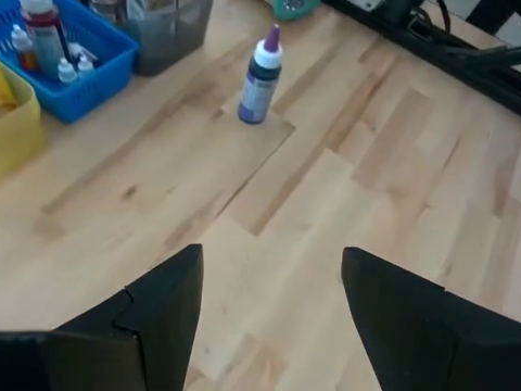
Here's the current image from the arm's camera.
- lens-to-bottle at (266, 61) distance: 13.9 inches
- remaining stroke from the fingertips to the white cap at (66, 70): 11.3 inches
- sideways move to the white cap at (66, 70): Left: 7.6 inches
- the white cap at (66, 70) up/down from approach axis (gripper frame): Up: 2.2 inches
